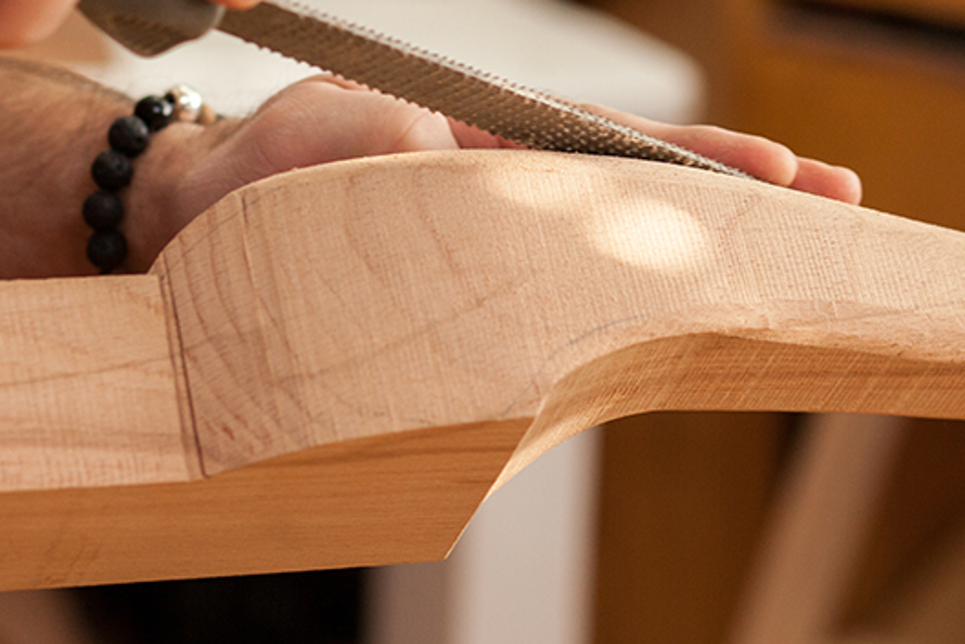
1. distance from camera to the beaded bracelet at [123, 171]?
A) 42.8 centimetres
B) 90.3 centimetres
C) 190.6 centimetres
B
